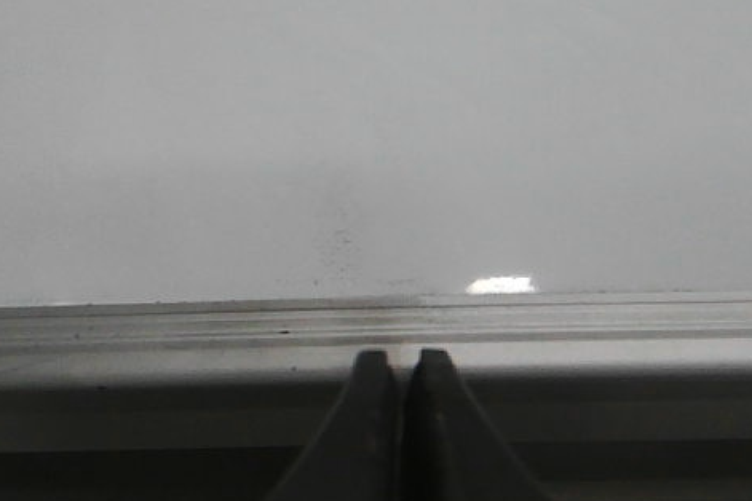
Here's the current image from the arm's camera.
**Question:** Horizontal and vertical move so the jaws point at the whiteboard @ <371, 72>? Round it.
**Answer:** About 0.01 m left and 0.03 m up.

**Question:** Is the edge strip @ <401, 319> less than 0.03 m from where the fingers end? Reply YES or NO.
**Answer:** NO

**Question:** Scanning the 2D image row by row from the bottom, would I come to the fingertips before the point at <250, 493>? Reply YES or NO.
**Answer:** NO.

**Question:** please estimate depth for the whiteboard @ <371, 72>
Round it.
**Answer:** I'd say 0.19 m.

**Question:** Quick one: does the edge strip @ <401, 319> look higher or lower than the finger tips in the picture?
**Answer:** The edge strip @ <401, 319> is higher in the picture.

